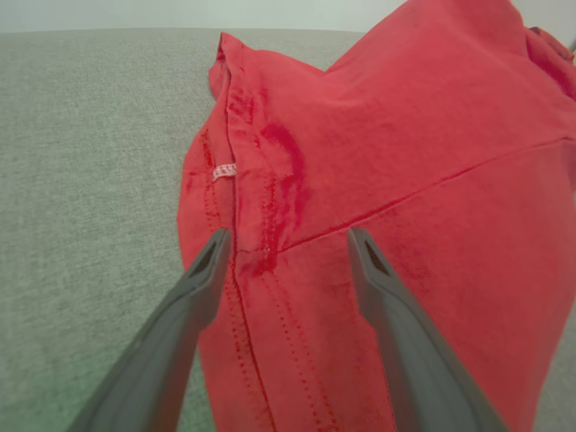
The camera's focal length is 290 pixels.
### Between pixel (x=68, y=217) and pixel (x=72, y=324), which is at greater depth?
pixel (x=68, y=217)

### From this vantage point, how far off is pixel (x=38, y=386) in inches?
~3.1 in

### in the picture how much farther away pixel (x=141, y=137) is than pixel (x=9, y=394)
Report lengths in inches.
~2.9 in

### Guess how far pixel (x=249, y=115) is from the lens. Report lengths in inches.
~6.5 in

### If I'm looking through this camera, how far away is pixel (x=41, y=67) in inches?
~6.9 in

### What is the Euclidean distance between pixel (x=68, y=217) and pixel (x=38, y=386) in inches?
~2.4 in

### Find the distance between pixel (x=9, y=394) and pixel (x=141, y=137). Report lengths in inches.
~4.6 in

